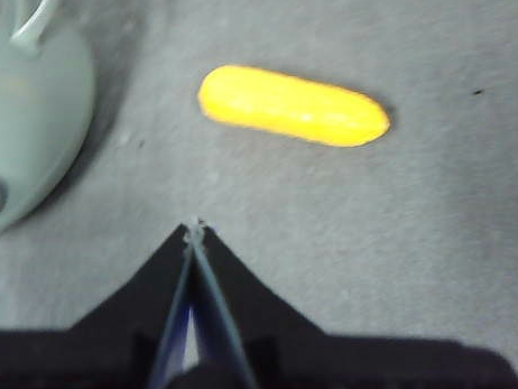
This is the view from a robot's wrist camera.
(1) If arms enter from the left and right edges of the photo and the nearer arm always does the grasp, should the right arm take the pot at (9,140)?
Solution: no
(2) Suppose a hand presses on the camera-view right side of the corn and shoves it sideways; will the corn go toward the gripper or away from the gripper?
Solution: toward the gripper
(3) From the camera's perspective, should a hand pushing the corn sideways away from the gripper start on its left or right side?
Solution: left
